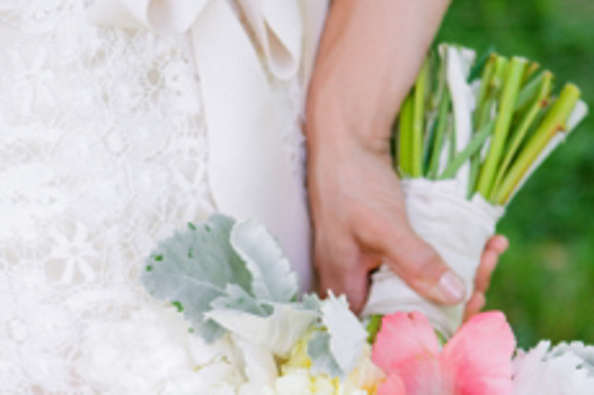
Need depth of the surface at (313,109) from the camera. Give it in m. approximately 1.382 m
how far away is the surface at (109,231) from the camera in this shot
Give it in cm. approximately 123.3 cm
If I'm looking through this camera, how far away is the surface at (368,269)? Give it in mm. approximately 1376 mm
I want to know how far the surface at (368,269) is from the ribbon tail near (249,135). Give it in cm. approximately 14.4 cm
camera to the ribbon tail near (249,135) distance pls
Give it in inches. approximately 50.5 in
